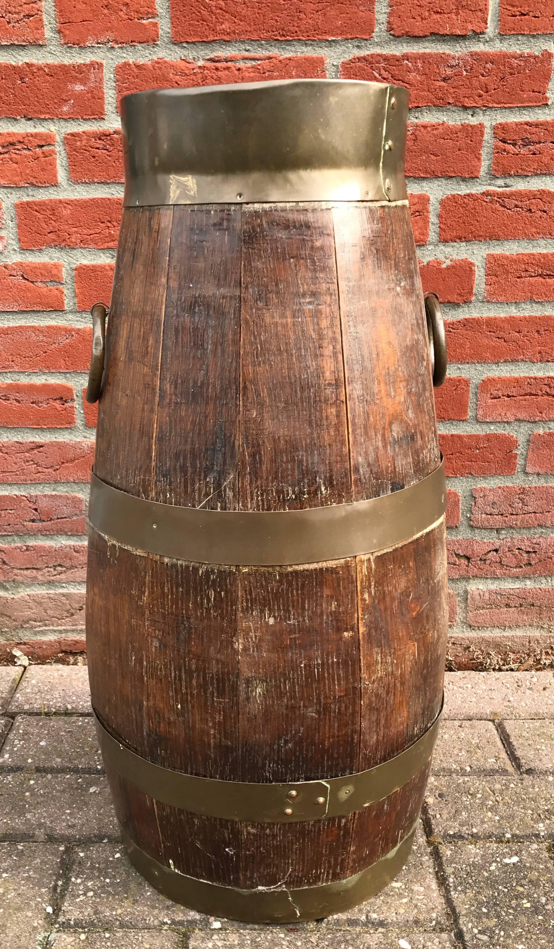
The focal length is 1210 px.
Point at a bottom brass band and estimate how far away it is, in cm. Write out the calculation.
Pixel: (266, 793)
Opposite edges: (106, 768), (413, 776)
Size in pixels = √((413 - 106)² + (776 - 768)²) = 307 px
Actual size ≈ 25.4 cm
Depth = focal length · actual size / size in pixels = 1210 · 25.4 / 307 = 100.1 cm
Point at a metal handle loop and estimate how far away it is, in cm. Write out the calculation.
Pixel: (97, 352)
Opposite edges: (93, 401), (101, 303)
Size in pixels = √((101 - 93)² + (401 - 303)²) = 98 px
Actual size ≈ 8.3 cm
Depth = focal length · actual size / size in pixels = 1210 · 8.3 / 98 = 102.5 cm
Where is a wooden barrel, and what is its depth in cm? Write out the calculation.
Pixel: (269, 501)
Opposite edges: (263, 85), (269, 917)
Size in pixels = √((269 - 263)² + (917 - 85)²) = 832 px
Actual size ≈ 66.3 cm
Depth = focal length · actual size / size in pixels = 1210 · 66.3 / 832 = 96.4 cm
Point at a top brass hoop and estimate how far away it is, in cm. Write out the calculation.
Pixel: (267, 141)
Opposite edges: (124, 147), (403, 138)
Size in pixels = √((403 - 124)² + (147 - 138)²) = 279 px
Actual size ≈ 21.5 cm
Depth = focal length · actual size / size in pixels = 1210 · 21.5 / 279 = 93.2 cm
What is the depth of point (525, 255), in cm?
128.5
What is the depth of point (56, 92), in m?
1.23
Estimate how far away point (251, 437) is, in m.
0.94
